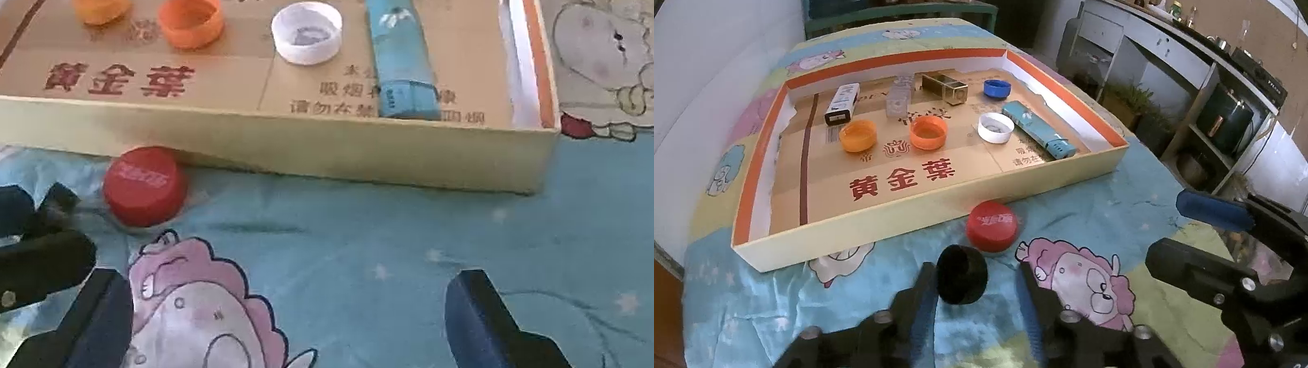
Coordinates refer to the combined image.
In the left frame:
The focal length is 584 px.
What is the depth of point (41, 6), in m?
0.308
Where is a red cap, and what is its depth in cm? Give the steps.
Location: (144, 186)
Edge pixels: (107, 206), (183, 168)
Span in the image = √((183 - 107)² + (206 - 168)²) = 85 px
Real span ≈ 3.1 cm
Depth = focal length × real span / span in the image = 584 × 3.1 / 85 = 21.3 cm
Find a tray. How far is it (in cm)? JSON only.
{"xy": [529, 47], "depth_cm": 22.3}
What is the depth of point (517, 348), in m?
0.086
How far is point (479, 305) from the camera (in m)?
0.099
